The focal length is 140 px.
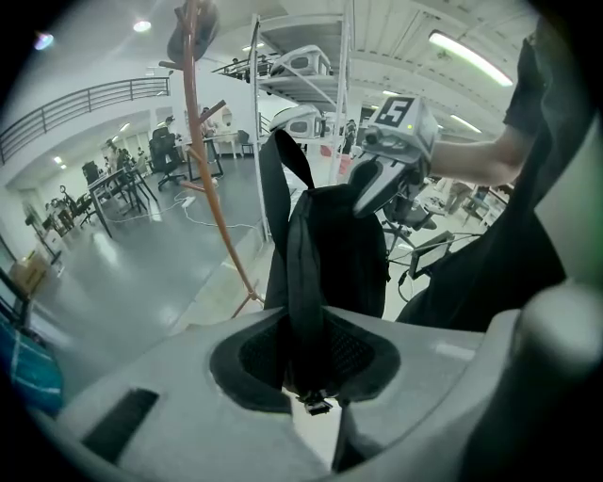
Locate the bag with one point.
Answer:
(326,246)

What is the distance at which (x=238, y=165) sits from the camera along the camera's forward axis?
9.958 feet

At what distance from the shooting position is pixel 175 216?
1416 millimetres

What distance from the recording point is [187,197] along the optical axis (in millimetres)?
1744

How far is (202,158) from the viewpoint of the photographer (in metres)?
0.347

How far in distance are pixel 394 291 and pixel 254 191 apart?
6.931 ft

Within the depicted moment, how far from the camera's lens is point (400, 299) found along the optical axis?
111.6 cm

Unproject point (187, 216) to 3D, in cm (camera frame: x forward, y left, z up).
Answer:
(140.7, 134.0, 23.4)

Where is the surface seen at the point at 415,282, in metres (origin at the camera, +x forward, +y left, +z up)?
(1.227, -1.221, -0.494)

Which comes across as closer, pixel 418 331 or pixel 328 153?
pixel 418 331

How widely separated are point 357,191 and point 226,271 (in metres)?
1.102

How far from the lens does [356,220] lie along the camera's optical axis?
0.611 feet

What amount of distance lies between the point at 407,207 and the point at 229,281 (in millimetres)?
1799

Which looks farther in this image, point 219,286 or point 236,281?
point 236,281

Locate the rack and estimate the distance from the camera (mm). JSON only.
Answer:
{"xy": [206, 176], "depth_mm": 390}

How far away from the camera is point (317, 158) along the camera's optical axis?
2.456 meters

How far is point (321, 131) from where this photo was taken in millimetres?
1049

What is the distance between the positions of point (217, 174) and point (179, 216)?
4.639 ft

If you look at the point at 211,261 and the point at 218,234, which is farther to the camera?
the point at 218,234
